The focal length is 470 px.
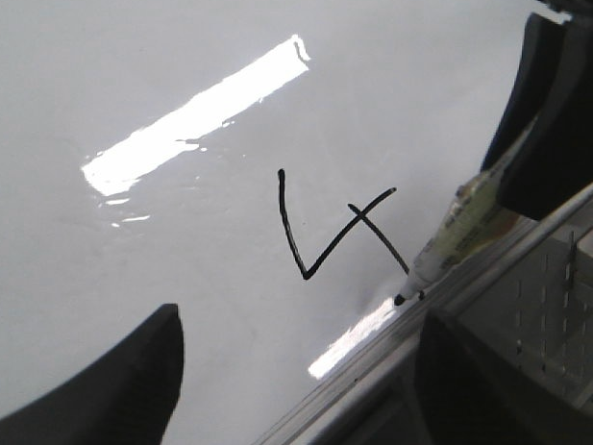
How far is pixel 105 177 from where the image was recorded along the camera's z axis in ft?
0.862

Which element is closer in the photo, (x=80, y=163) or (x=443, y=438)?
(x=443, y=438)

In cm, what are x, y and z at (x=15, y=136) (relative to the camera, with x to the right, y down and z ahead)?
(-15.2, -4.6, 25.9)

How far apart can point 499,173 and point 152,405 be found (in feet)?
0.510

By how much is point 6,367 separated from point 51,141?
117 mm

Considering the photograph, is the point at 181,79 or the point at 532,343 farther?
the point at 532,343

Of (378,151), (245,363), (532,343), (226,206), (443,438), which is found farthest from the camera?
(532,343)

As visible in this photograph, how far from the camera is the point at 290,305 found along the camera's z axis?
0.867 feet

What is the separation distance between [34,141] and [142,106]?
0.198 ft

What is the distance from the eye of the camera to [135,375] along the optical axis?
8.5 centimetres

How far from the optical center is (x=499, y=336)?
17.46 inches

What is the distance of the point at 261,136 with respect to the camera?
0.945ft

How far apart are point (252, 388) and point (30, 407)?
0.621ft

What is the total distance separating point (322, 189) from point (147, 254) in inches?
4.20

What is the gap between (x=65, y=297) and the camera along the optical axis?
9.62 inches

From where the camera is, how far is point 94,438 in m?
0.069

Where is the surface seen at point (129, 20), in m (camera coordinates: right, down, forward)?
(-0.102, -0.124, 0.289)

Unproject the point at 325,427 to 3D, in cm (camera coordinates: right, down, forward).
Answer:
(1.5, 10.4, 24.8)

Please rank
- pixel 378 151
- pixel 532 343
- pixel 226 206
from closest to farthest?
pixel 226 206
pixel 378 151
pixel 532 343

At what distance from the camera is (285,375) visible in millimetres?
254

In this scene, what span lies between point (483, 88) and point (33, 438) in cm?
33.5

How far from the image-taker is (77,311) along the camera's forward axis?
0.244 metres

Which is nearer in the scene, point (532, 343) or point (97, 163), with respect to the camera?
point (97, 163)
